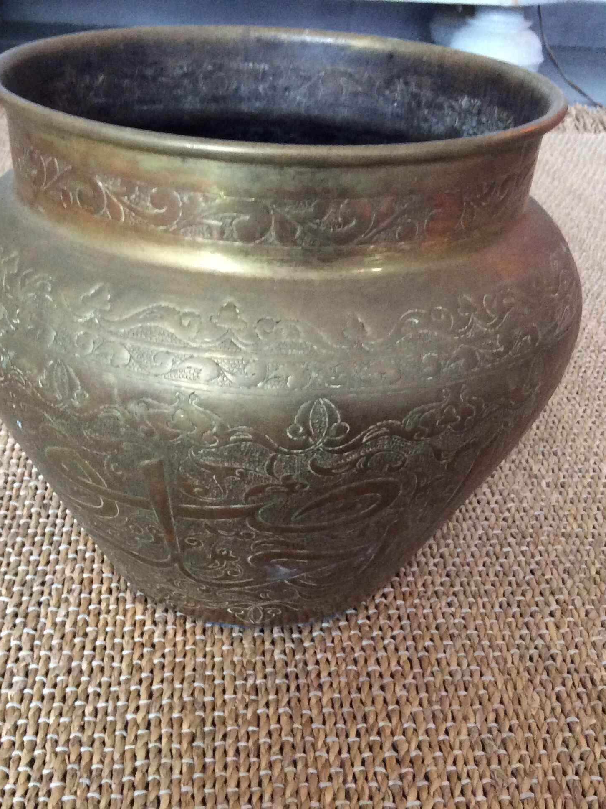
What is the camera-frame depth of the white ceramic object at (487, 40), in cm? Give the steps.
Edges: (431, 23), (543, 56)
Actual size across the view ~ 17.1 cm
Size in pixels = sqrt((543 - 431)**2 + (56 - 23)**2) = 117 px
Focal length ~ 1000 px
Depth = focal length * actual size / size in pixels = 1000 * 17.1 / 117 = 146.2 cm
